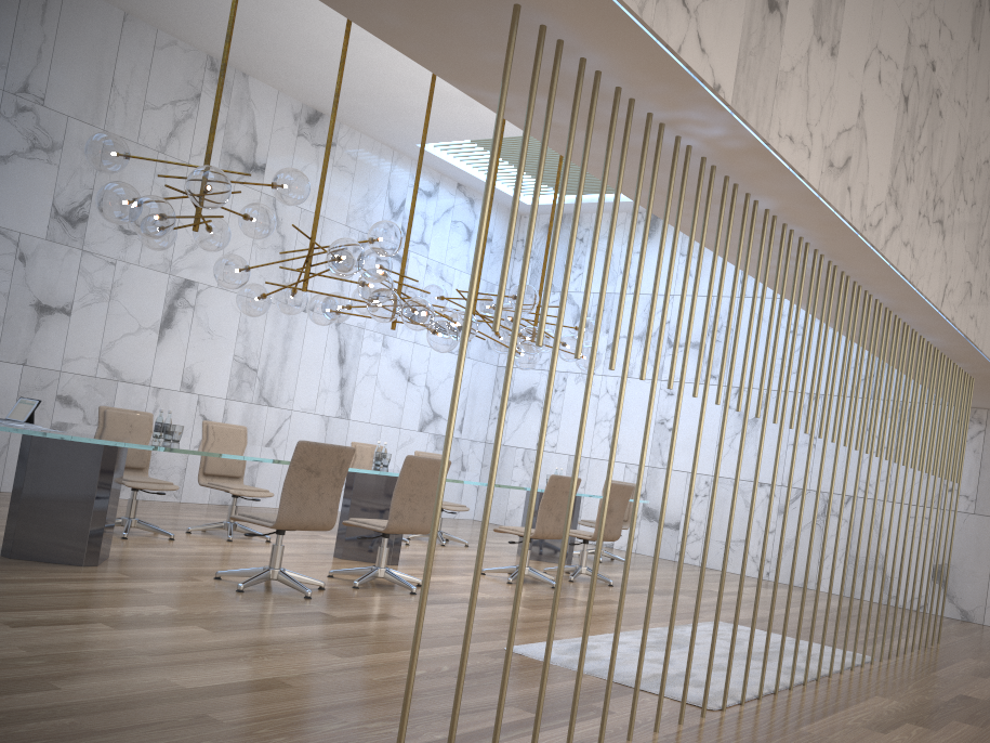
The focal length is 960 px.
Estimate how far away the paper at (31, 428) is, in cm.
552.9
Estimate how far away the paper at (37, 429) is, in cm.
552.9
